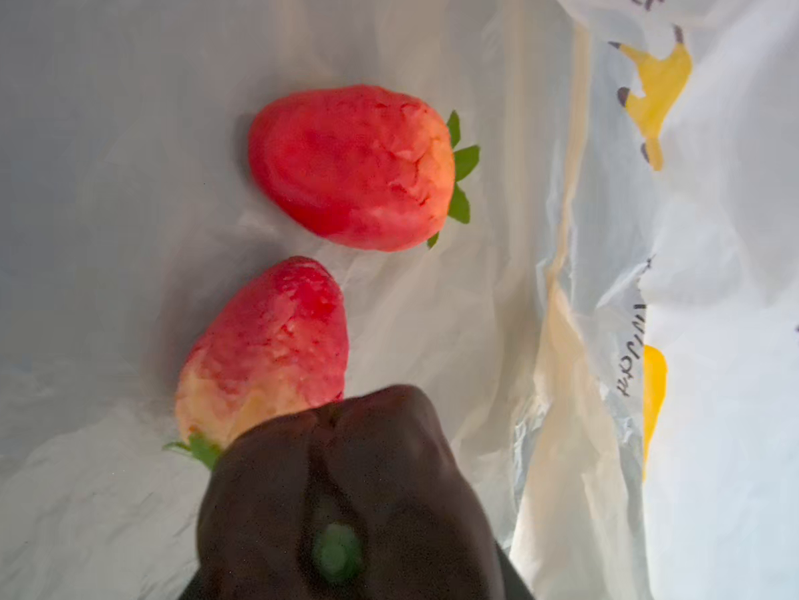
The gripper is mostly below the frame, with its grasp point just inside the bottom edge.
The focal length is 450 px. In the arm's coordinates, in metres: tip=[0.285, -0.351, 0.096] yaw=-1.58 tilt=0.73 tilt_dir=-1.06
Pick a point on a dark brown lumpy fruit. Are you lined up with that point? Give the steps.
Dark brown lumpy fruit: pixel (351, 549)
Going straight down, the gripper lands at: (349, 572)
Gap right in the image ~ -0.012 m
Gap up in the image ~ 0.018 m
Image right, in the arm's axes = (cos(yaw), sin(yaw)) = (cos(-1.58), sin(-1.58)) = (-0.009, -1.000)
Image up, in the arm's axes = (-sin(yaw), cos(yaw)) = (1.000, -0.009)
Move = gap right * image right + gap up * image up = -0.012 * (-0.009, -1.000) + 0.018 * (1.000, -0.009) = (0.018, 0.012) m
Goal = tip + move = (0.285, -0.351) + (0.018, 0.012) = (0.303, -0.339) m
Distance to move = sqrt(0.018**2 + 0.012**2) = 0.022 m
Lined up (within 0.02 m)? 0.022 >= 0.02, so no
